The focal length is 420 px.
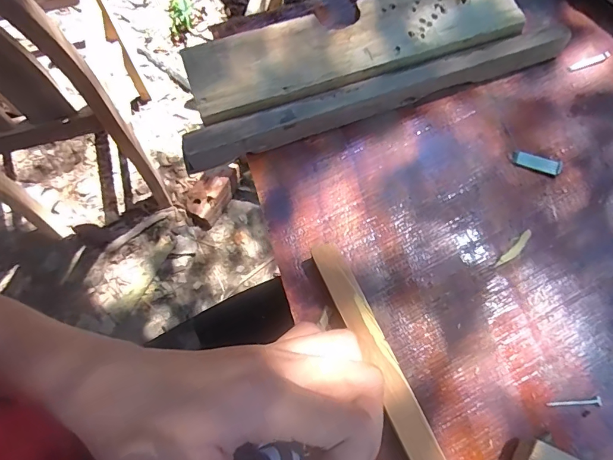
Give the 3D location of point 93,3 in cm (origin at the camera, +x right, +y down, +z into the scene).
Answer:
(-50.8, -53.8, 98.9)

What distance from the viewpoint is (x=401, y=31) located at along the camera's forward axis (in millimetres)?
298

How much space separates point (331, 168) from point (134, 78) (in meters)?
1.238

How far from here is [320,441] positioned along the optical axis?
167 millimetres

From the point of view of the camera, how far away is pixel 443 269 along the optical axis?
0.872 ft

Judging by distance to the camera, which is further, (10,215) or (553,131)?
(10,215)

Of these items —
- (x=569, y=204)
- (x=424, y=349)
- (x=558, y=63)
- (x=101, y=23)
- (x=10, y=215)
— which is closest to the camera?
(x=424, y=349)

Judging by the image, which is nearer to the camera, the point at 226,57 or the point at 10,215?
the point at 226,57

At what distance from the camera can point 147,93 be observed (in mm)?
1336

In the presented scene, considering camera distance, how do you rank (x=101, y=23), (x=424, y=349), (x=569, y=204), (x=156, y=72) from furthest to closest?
(x=156, y=72) > (x=101, y=23) > (x=569, y=204) > (x=424, y=349)

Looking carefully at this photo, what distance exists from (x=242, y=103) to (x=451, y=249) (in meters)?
0.167

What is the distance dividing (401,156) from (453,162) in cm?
3.6

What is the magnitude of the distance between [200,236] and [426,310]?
3.361 feet

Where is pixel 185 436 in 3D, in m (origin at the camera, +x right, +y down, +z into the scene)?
(-0.048, 0.082, 0.165)

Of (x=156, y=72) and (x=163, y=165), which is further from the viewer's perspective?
(x=156, y=72)

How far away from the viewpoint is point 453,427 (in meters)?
0.236

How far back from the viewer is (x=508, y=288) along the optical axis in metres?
0.261

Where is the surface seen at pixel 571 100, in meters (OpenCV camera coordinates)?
(0.196, -0.096, 0.311)

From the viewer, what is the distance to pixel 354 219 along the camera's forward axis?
276 mm

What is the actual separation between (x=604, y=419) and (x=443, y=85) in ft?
0.767

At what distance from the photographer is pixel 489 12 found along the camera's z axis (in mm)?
306

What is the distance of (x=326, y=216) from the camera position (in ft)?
0.908

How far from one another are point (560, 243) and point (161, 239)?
1068 mm
